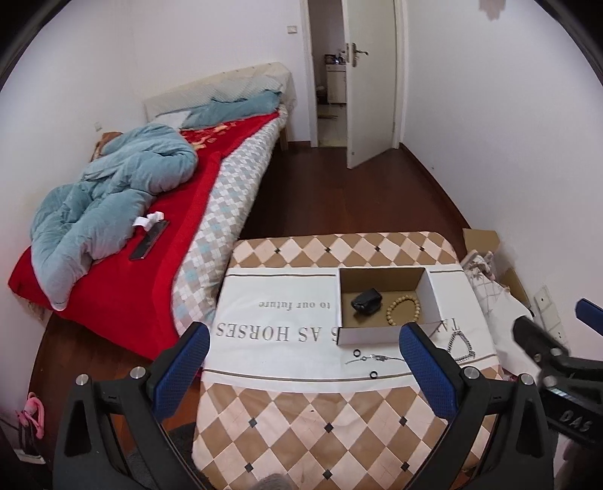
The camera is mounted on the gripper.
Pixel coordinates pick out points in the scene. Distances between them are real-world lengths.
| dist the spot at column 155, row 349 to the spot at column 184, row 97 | 233 cm |
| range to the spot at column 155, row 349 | 52 cm |
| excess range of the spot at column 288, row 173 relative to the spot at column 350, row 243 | 127 cm |
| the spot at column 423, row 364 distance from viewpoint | 8 cm |
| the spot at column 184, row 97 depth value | 169 cm |
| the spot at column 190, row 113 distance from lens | 173 cm |
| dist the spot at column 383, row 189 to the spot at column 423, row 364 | 169 cm |
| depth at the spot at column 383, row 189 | 159 cm |
